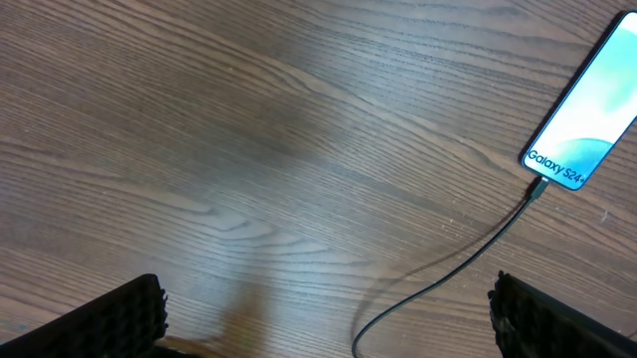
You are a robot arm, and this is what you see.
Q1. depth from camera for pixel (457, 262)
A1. Pixel (457, 262) sits about 36.9 cm away.

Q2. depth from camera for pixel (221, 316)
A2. Pixel (221, 316) sits about 39.0 cm away.

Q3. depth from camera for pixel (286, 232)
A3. Pixel (286, 232) sits about 35.2 cm away.

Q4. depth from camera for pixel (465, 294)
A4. Pixel (465, 294) sits about 38.5 cm away.

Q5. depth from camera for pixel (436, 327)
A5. Pixel (436, 327) sits about 40.1 cm away.

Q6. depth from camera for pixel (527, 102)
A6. Pixel (527, 102) sits about 31.1 cm away.

